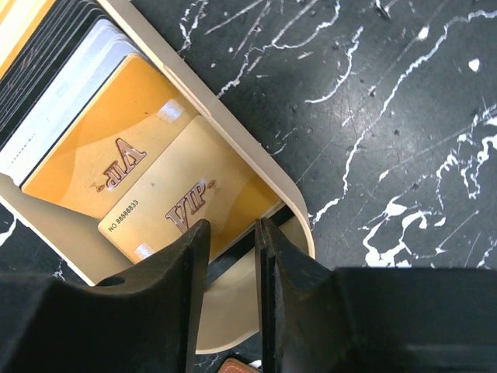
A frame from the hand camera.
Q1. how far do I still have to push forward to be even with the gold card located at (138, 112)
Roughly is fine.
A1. 3 cm

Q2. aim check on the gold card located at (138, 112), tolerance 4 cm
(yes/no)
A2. No

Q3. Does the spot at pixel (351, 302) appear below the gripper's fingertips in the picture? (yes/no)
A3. Yes

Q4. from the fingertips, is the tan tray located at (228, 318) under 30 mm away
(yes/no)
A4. No

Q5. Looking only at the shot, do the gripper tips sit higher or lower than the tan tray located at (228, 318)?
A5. Higher

